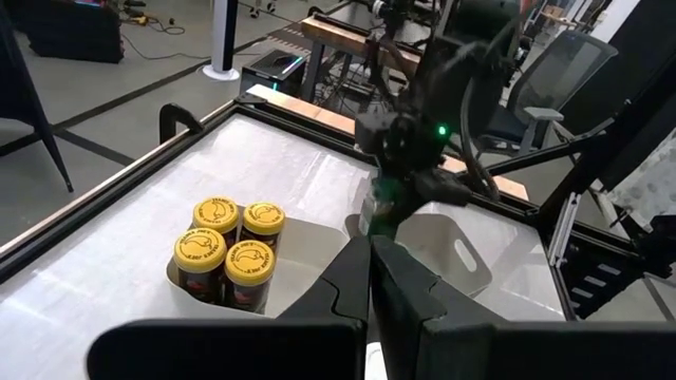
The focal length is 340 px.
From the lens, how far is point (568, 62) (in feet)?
6.79

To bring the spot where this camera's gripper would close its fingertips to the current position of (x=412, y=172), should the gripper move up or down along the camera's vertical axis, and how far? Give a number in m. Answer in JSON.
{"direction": "up", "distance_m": 0.041}

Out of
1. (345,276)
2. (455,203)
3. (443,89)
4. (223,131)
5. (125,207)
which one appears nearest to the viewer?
(345,276)

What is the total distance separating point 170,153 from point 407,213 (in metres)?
0.44

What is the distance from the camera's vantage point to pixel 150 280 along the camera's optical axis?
1.387ft

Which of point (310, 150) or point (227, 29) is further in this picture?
point (227, 29)

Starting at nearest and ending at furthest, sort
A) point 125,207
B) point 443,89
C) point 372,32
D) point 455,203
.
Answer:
point 443,89 → point 455,203 → point 125,207 → point 372,32

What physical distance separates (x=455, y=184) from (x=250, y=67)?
1.74 metres

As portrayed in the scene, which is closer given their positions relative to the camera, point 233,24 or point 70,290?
point 70,290

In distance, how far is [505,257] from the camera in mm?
648

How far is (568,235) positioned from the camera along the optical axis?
67.8cm

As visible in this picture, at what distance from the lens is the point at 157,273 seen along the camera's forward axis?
1.416 ft

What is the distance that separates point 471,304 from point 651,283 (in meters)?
2.89

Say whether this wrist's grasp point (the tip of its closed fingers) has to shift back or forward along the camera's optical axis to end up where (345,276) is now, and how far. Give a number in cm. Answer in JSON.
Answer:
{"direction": "back", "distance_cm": 3.4}

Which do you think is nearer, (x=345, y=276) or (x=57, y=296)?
(x=345, y=276)

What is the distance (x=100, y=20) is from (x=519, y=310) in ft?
9.80

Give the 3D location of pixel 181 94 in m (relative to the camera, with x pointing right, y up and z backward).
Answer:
(-1.151, 0.713, -2.463)

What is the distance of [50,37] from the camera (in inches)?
91.50

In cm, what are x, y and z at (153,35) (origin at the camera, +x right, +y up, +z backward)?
(-173.6, 146.8, -315.6)

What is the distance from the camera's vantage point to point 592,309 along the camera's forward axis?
812 millimetres

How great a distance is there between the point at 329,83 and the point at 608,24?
3.20m

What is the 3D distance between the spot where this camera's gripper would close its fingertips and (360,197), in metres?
0.56

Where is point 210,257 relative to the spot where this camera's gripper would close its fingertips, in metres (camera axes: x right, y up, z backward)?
(-0.137, -0.044, -0.225)

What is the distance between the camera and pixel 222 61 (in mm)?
2804

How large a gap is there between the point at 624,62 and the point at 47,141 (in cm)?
442.6

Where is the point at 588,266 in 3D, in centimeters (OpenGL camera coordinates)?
(55.8, -16.5, -76.0)

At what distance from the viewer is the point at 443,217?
1.864 ft
